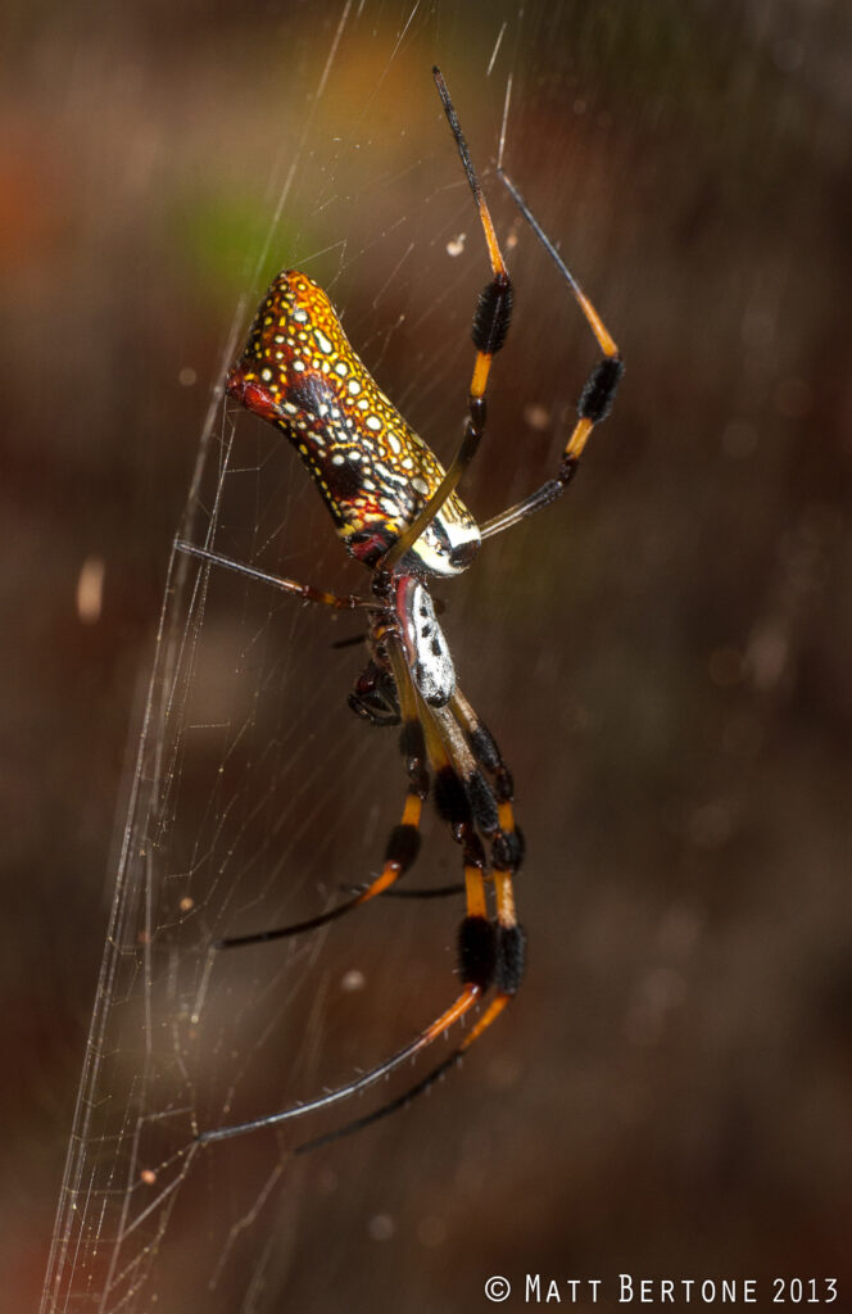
* **est. distance point (71, 549) to the spider at (400, 605) (cm):** 5
* **point (122, 661) camera range (cm):** 14
* **point (199, 361) to point (57, 104) dist (cm):** 2
* **the spider at (400, 605) observed depth (cm):** 10
* **lens-to-point (199, 361) distance (cm):** 13
* **point (57, 104) z distance from camera (cm):** 13
* **depth at point (71, 549) (cm):** 14
